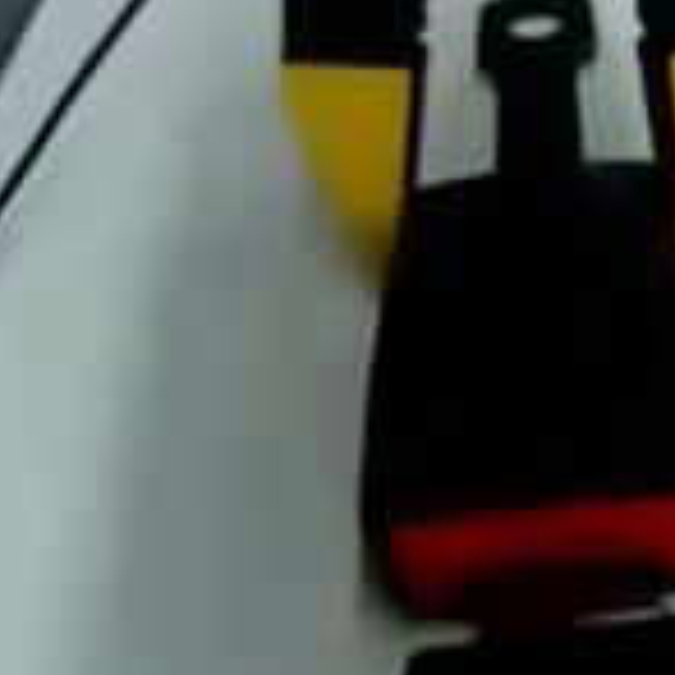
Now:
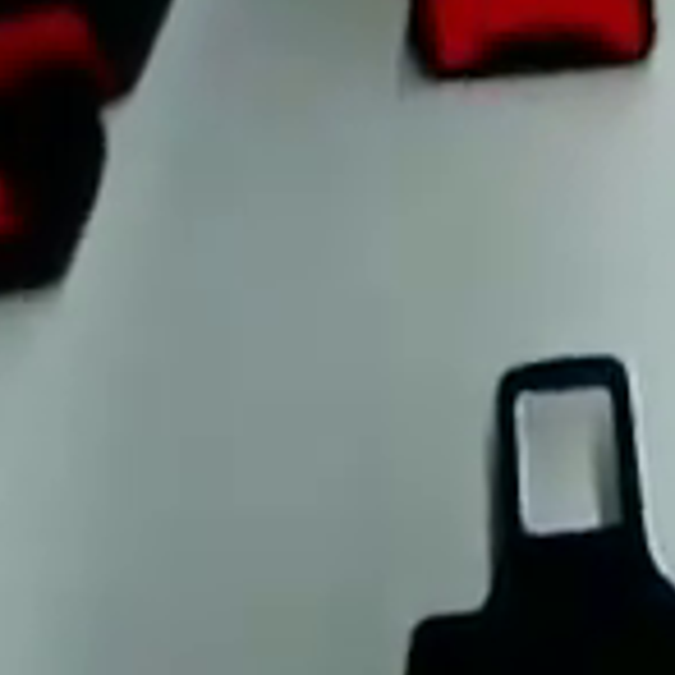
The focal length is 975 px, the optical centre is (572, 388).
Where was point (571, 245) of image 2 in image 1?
out of view
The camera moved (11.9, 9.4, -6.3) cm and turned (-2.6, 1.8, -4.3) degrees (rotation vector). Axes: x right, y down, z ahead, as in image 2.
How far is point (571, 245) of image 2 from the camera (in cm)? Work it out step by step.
Match in image 1: out of view, so can't triangulate
Depth ~ 17.8 cm
